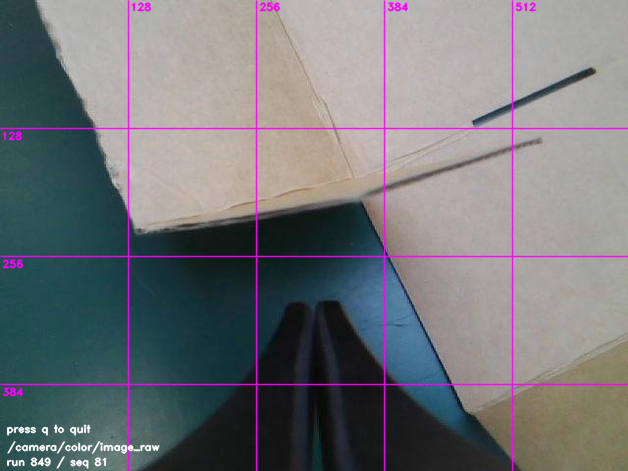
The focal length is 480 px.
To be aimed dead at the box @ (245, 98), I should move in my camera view up.
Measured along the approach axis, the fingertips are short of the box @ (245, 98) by 114 millimeters.
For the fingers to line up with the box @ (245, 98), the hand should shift 28 millimeters left.
